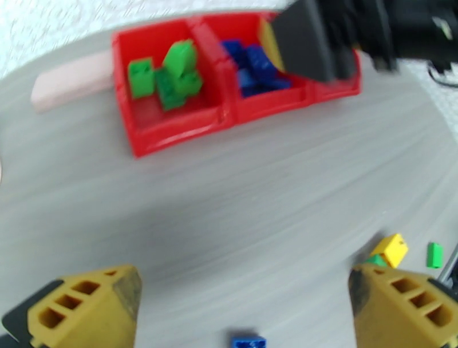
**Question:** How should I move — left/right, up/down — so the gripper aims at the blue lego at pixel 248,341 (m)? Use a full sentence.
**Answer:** The alignment correction needed for the blue lego at pixel 248,341 in the tool frame is 0.006 m right and 0.143 m down.

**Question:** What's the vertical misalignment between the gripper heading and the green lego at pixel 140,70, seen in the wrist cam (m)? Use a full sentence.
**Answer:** For the arm to point straight at the green lego at pixel 140,70, its up/down shift in the gripper's own frame is 0.070 m up.

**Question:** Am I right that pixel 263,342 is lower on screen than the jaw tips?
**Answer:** Yes.

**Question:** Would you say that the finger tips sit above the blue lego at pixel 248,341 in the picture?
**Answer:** Yes.

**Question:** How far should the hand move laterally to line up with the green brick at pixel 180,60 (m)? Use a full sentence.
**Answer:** The side offset from the fingertips to the green brick at pixel 180,60 works out to 0.071 m left.

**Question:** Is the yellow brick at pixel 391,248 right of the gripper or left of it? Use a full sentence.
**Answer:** The yellow brick at pixel 391,248 is positioned to the gripper's right.

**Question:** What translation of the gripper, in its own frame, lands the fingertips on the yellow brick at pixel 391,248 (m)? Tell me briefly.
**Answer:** Shift 0.186 m right, 0.112 m down and 0.104 m forward.

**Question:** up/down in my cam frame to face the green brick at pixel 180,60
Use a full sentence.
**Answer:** To line up on the green brick at pixel 180,60, the camera view shows the gripper should go up.

